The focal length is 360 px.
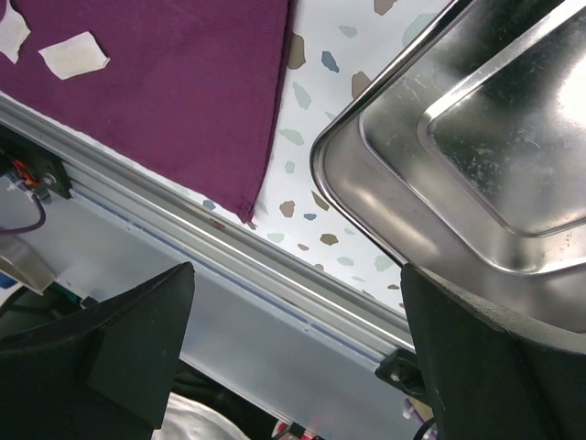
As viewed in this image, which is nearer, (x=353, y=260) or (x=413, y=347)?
(x=353, y=260)

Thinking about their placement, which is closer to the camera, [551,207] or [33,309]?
[551,207]

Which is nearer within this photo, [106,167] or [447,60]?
[447,60]

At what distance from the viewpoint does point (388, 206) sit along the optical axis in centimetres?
20.7

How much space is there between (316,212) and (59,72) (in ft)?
0.758

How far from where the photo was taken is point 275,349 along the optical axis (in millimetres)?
496

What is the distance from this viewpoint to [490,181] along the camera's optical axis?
182mm

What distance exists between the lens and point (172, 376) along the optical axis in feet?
0.403

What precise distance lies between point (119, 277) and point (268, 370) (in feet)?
0.948

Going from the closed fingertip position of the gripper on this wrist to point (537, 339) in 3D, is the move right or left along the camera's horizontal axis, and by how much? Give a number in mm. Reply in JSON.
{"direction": "right", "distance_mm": 47}

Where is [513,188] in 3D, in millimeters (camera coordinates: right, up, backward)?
(107, 19, -179)

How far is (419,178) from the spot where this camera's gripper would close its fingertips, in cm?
9.7

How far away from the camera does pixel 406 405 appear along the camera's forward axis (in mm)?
427

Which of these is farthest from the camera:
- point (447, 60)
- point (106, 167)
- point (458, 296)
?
point (106, 167)

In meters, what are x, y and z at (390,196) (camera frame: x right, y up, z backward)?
(0.053, 0.017, -0.211)

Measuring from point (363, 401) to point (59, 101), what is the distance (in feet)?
1.591

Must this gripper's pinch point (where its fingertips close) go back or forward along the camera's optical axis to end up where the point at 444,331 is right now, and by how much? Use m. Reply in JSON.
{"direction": "back", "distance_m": 0.045}

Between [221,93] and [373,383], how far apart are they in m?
0.366

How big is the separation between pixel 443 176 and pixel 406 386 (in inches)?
10.38

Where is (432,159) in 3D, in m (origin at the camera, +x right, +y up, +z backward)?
(0.070, 0.035, -0.189)

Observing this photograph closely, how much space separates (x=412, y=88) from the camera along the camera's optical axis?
168mm

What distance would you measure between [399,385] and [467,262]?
0.215m

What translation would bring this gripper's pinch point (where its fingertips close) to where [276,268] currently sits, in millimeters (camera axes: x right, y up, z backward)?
(-22, -23, -197)

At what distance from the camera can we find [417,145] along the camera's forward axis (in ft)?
0.616

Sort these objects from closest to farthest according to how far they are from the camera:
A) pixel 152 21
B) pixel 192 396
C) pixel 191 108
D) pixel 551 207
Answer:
1. pixel 551 207
2. pixel 152 21
3. pixel 191 108
4. pixel 192 396

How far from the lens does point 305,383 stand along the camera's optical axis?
53.6 centimetres

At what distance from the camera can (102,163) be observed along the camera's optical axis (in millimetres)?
364
